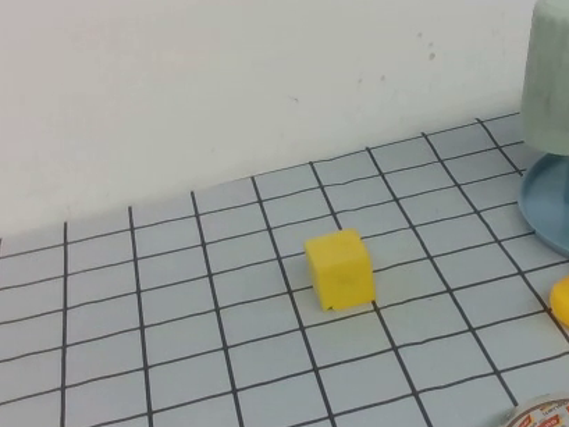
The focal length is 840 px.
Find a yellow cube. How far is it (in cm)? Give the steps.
Pixel: (340, 264)
Edges: (332, 234), (350, 307)
Apparent size = √((350 − 332)² + (307 − 234)²) = 75 px
True size ≈ 4.8 cm
Distance = focal length × true size ÷ apparent size = 840 × 4.8 ÷ 75 = 53.8 cm
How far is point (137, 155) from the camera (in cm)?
64.8
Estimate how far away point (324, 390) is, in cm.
48.3
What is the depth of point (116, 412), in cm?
48.3
